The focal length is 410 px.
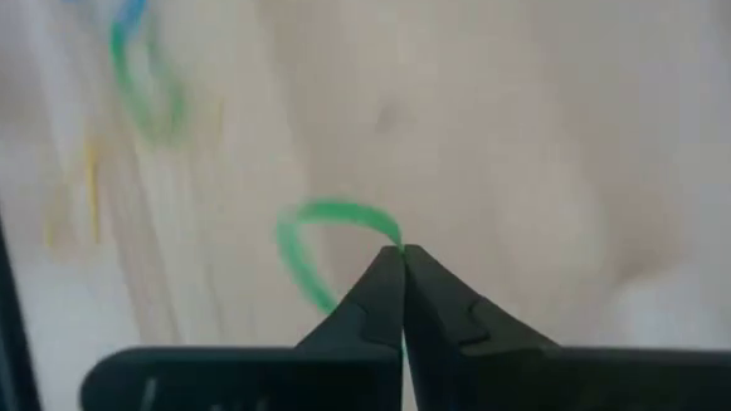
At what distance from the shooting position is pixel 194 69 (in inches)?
8.98

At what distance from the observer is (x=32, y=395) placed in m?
0.22

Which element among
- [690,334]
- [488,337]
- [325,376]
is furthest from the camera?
[690,334]

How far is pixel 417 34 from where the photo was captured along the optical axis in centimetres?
22.3

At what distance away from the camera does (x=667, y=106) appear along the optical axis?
215mm

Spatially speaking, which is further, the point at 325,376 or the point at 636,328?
the point at 636,328

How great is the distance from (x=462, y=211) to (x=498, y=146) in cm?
4.0

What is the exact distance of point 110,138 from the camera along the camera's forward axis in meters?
0.23

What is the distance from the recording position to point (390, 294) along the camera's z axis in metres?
0.08

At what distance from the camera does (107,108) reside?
229mm

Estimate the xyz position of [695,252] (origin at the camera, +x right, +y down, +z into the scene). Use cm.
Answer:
(16.7, 2.4, 20.9)

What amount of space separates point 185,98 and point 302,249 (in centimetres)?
10.8

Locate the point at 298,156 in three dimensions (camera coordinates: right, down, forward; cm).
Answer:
(-3.6, -2.7, 22.2)

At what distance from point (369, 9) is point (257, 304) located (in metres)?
0.17

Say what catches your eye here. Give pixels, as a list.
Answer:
- green rubber band [320,239]

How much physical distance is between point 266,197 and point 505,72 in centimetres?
14.5

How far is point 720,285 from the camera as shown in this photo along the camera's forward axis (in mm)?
207
